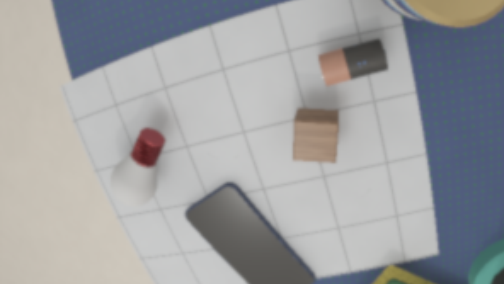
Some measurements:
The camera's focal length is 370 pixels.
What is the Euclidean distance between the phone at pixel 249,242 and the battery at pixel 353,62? About 8.0 in apart.
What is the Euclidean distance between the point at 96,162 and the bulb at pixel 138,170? About 3.4 in apart.
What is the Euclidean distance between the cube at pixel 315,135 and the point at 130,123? About 7.2 in apart.
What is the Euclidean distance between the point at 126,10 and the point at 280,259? About 11.1 in apart.
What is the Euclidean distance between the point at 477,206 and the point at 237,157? About 9.4 in apart.
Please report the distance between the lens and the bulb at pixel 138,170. Maybe 12.8 in.
